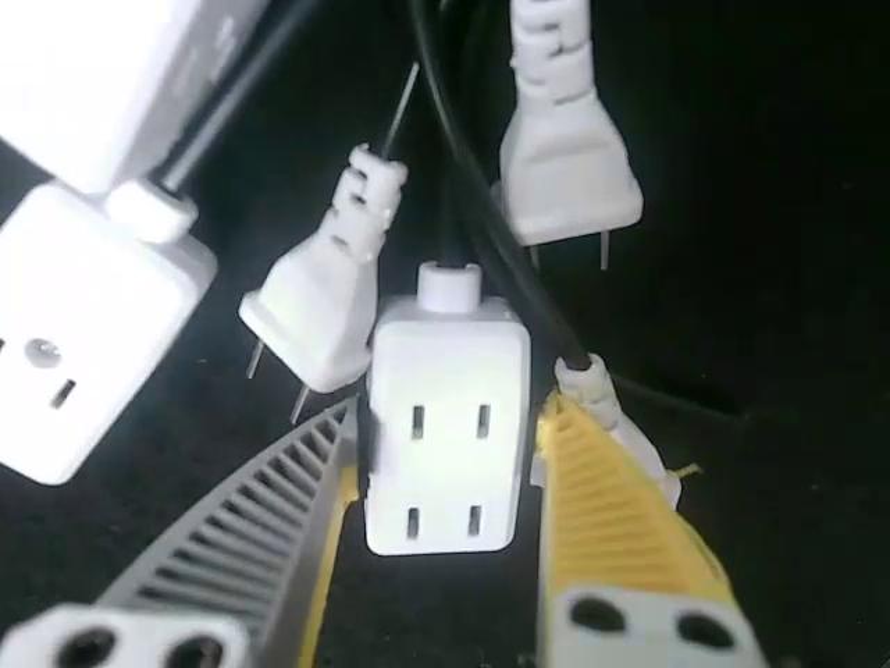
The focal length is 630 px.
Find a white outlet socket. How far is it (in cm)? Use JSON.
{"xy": [445, 459], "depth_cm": 12.3}
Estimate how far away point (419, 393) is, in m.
0.117
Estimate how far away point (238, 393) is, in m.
0.136
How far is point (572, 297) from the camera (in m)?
0.129
